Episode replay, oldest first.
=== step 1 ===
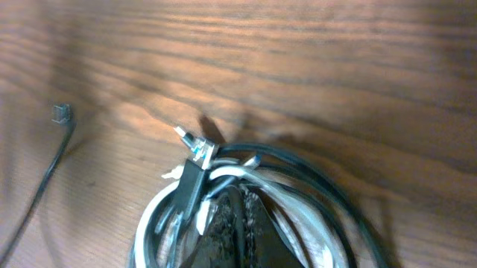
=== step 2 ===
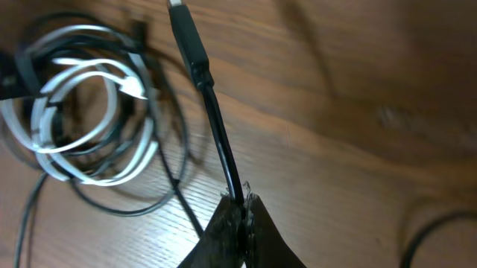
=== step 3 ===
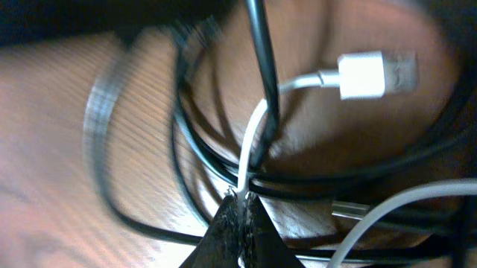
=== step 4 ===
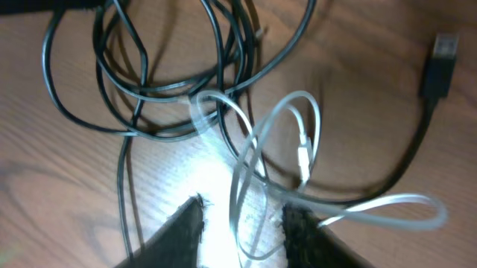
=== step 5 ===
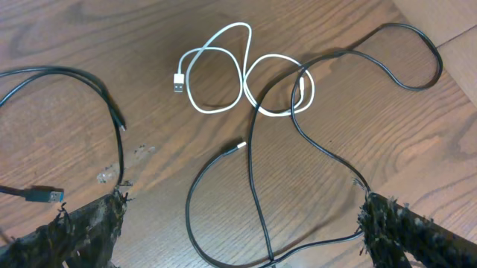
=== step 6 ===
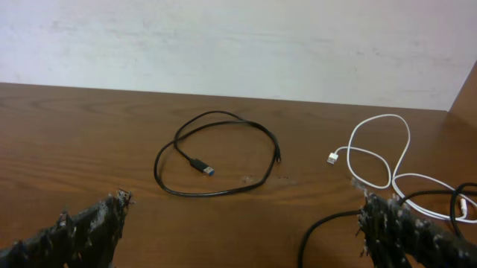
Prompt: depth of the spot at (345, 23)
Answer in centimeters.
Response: 52.0 centimeters

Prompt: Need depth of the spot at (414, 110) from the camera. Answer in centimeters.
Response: 61.6 centimeters

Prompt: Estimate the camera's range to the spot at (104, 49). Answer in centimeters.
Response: 55.7 centimeters

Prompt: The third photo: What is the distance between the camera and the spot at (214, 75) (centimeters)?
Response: 11.8 centimeters

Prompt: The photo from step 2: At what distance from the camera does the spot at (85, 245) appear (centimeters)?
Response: 21.6 centimeters

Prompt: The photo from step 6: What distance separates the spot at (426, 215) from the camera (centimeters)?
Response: 31.8 centimeters

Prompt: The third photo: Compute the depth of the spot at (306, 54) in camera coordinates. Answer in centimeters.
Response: 10.2 centimeters

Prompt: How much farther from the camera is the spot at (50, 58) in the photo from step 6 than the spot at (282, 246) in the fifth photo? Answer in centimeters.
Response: 24.9 centimeters

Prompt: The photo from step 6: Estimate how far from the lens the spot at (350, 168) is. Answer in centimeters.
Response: 39.4 centimeters

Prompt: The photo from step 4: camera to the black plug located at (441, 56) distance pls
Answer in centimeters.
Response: 15.4 centimeters

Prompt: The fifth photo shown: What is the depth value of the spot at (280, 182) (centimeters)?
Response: 33.6 centimeters

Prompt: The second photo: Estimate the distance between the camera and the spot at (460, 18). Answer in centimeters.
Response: 16.4 centimeters

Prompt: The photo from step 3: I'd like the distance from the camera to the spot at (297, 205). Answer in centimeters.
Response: 10.6 centimeters

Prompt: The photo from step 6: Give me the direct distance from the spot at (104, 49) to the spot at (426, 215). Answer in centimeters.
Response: 67.8 centimeters

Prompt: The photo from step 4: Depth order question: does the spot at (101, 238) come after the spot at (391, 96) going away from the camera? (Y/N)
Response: Y

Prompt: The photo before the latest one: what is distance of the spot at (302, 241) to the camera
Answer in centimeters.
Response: 32.4 centimeters

